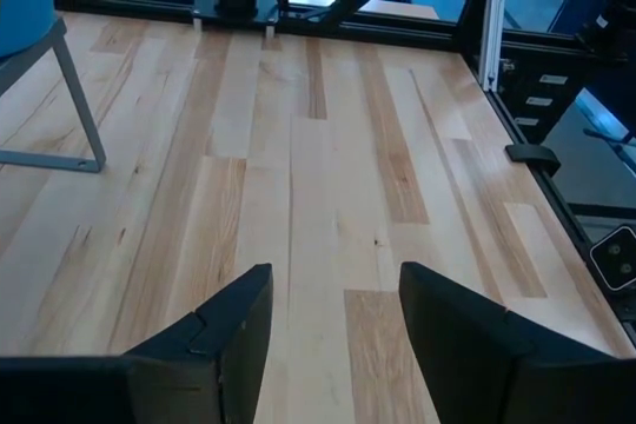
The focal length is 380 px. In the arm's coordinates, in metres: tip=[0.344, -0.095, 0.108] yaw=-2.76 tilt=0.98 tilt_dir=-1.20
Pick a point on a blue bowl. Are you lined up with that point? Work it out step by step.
Blue bowl: pixel (24, 19)
Where the gripper would land if lowered straight down: (314, 400)
Offset right in the picture ≈ -0.178 m
Offset up in the picture ≈ 0.178 m
Picture right, in the arm's axes = (cos(yaw), sin(yaw)) = (cos(-2.76), sin(-2.76)) = (-0.928, -0.372)
Picture up, in the arm's axes = (-sin(yaw), cos(yaw)) = (0.372, -0.928)
Move = offset right × picture right + offset up × picture up = -0.178 × (-0.928, -0.372) + 0.178 × (0.372, -0.928) = (0.231, -0.099) m
New position = tip + move = (0.344, -0.095) + (0.231, -0.099) = (0.575, -0.194) m
Distance to move = √(0.231² + (-0.099)²) = 0.251 m
Lined up (within 0.02 m)? 0.251 ≥ 0.02, so no
